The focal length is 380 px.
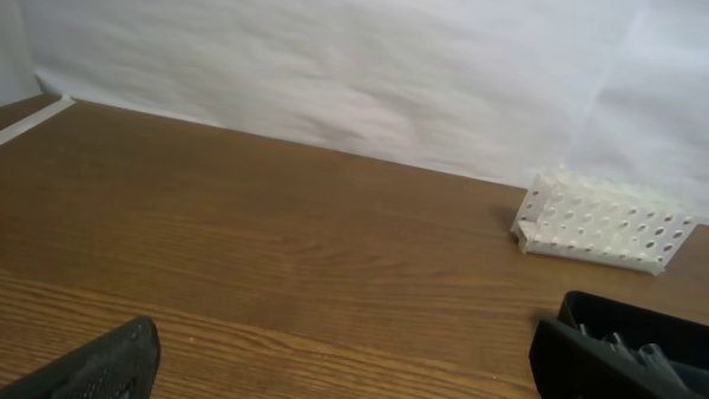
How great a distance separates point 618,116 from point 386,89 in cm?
34.6

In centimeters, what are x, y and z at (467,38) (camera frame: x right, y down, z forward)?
(15.9, -22.7, 54.2)

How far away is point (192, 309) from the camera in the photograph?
1.010ft

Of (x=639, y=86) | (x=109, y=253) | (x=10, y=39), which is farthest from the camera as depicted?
(x=10, y=39)

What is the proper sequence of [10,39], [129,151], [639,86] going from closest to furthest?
[129,151] → [639,86] → [10,39]

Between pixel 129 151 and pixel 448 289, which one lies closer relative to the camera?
pixel 448 289

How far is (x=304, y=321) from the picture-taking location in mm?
319

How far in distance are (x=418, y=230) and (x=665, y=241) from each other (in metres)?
0.287

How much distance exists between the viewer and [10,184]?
1.332 ft

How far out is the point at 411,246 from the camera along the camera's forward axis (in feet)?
1.453

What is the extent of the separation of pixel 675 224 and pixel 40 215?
687mm

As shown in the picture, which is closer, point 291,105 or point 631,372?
point 631,372

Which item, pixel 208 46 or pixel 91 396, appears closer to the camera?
pixel 91 396

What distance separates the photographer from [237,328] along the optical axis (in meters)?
0.301

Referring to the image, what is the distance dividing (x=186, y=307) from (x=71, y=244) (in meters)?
0.139

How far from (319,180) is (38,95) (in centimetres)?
52.9

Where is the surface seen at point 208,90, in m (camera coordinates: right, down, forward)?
(-0.238, -0.177, 0.613)

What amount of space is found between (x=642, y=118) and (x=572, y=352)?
2.107ft

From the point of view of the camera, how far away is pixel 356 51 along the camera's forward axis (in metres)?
0.562

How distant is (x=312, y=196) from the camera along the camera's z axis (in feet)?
1.632

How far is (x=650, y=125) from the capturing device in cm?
57.8

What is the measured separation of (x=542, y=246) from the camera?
0.469 metres

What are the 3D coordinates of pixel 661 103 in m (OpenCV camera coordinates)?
(0.443, -0.139, 0.562)
